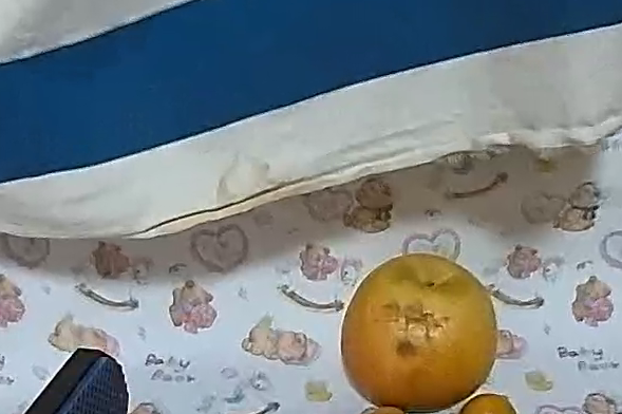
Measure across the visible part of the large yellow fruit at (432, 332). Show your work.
Actual size ~ 8.3 cm
Opposite edges: (341, 332), (496, 332)
Apparent size = 496 - 341 = 155 px
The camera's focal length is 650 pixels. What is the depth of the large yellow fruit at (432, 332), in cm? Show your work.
Distance from the camera = focal length * actual size / apparent size = 650 * 8.3 / 155 = 34.8 cm
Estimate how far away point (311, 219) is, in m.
0.389
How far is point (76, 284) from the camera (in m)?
0.377
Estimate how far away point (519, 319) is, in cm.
41.4
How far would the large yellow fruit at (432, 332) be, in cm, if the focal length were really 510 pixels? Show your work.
Distance from the camera = focal length * actual size / apparent size = 510 * 8.3 / 155 = 27.3 cm
